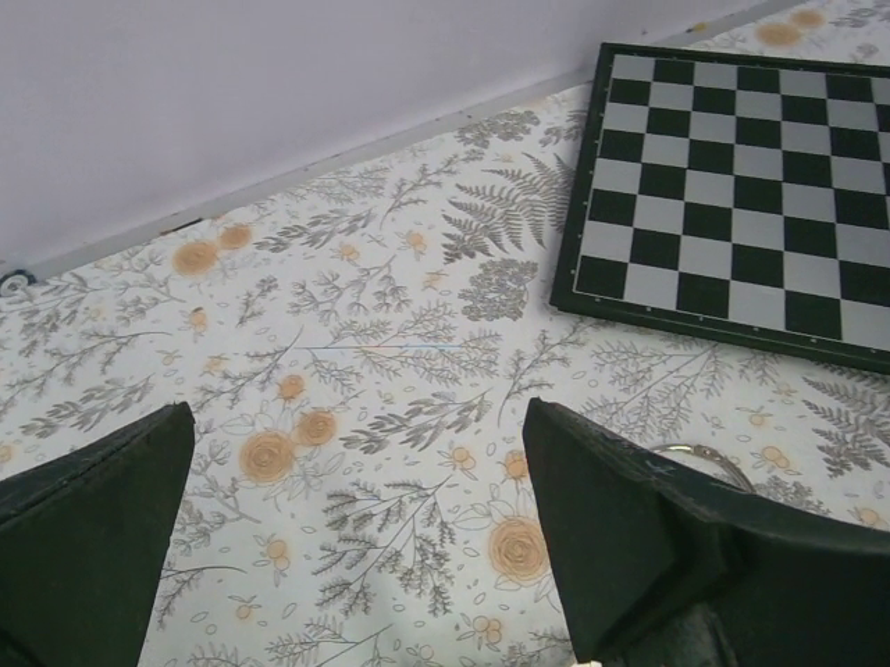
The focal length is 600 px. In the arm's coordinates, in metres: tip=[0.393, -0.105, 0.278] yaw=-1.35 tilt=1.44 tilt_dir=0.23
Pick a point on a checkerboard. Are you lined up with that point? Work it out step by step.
Checkerboard: pixel (757, 236)
Where the gripper would land, going straight down: (409, 595)
Error right in the image ≈ 0.276 m
Error up in the image ≈ 0.242 m
Image right, in the arm's axes = (cos(yaw), sin(yaw)) = (cos(-1.35), sin(-1.35)) = (0.219, -0.976)
Image up, in the arm's axes = (-sin(yaw), cos(yaw)) = (0.976, 0.219)
Move = error right × image right + error up × image up = 0.276 × (0.219, -0.976) + 0.242 × (0.976, 0.219) = (0.297, -0.216) m
Target = tip + move = (0.393, -0.105) + (0.297, -0.216) = (0.690, -0.321) m
Length of the move = √(0.297² + (-0.216)²) = 0.367 m
Lined up (within 0.02 m)? 0.367 ≥ 0.02, so no
